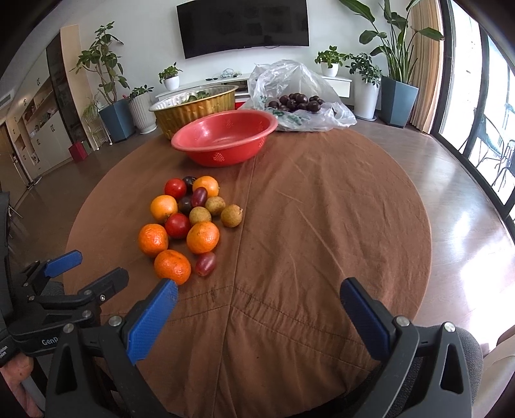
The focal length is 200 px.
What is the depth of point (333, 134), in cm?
40.3
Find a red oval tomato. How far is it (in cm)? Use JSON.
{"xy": [205, 264], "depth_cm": 19.3}
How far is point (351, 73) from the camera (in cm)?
144.0
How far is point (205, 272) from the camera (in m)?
0.19
